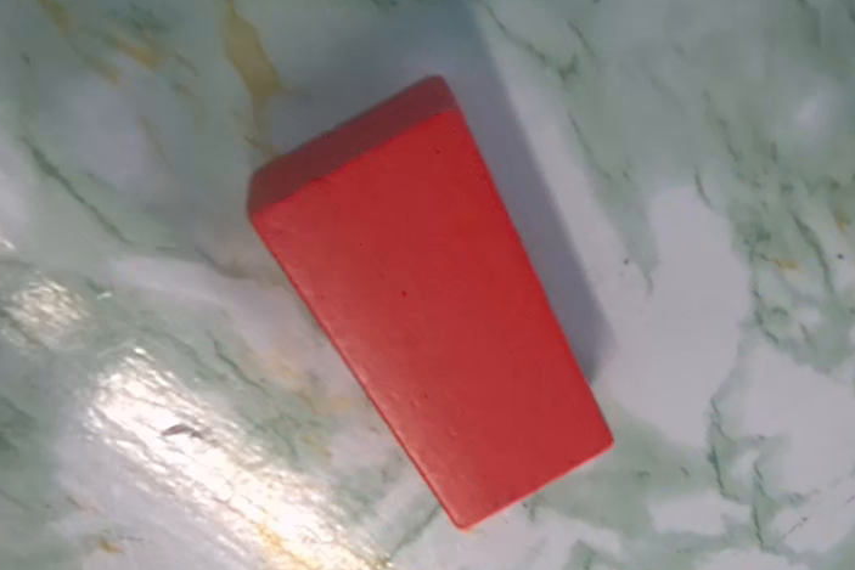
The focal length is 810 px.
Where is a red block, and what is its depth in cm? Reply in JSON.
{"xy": [380, 218], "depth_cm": 10.6}
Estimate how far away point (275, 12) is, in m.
0.10
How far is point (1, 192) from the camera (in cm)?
10.5
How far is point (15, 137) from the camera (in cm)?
10.3
